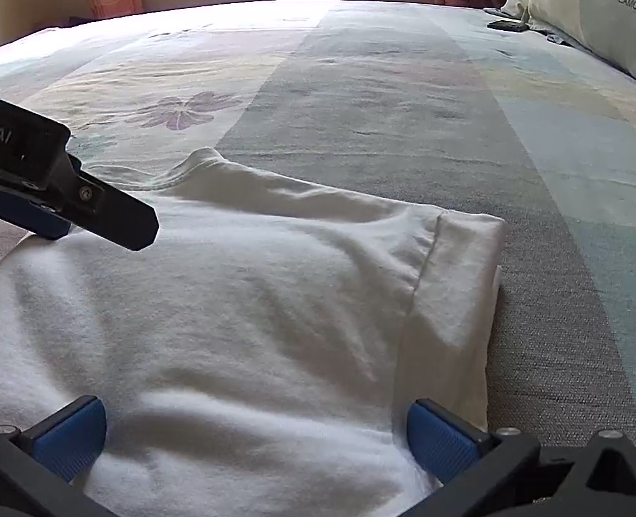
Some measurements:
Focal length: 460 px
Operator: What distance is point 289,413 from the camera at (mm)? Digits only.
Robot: 146
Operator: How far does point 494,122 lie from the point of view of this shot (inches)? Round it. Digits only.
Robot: 16
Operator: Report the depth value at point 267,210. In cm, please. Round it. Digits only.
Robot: 25
